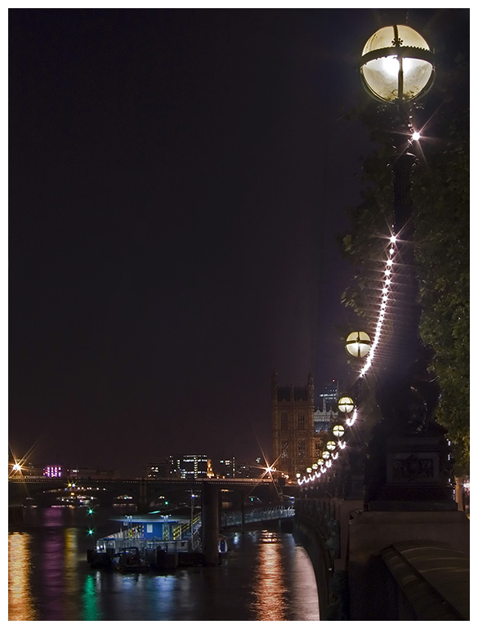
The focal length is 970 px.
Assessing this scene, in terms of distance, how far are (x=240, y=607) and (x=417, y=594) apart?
43899 mm

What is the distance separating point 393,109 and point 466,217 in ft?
28.2

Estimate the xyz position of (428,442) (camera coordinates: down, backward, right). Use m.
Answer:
(1.09, -8.30, 1.62)

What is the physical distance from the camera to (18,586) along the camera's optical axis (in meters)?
57.7

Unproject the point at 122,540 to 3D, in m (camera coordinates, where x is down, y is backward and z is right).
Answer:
(18.31, -78.81, -9.47)

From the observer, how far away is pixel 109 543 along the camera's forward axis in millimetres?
76188

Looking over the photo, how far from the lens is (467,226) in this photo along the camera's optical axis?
50.4 ft

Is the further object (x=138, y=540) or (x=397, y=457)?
(x=138, y=540)

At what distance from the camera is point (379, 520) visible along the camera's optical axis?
7715 millimetres

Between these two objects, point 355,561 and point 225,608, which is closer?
point 355,561

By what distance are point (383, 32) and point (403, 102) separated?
56cm

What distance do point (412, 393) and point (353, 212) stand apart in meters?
13.4

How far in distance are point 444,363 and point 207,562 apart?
175ft

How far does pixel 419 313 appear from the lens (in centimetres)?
836

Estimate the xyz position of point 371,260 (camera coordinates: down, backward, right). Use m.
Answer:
(-1.16, -20.83, 2.84)

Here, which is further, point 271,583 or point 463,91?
point 271,583

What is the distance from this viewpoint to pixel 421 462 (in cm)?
834

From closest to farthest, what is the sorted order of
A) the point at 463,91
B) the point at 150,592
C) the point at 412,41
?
the point at 412,41
the point at 463,91
the point at 150,592

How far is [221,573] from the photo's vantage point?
213 ft

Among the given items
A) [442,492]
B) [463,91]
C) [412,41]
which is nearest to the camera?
[412,41]

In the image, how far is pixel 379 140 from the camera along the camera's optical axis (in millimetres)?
15891

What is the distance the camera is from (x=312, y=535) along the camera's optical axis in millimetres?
37875

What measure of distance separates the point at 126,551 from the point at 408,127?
6691cm
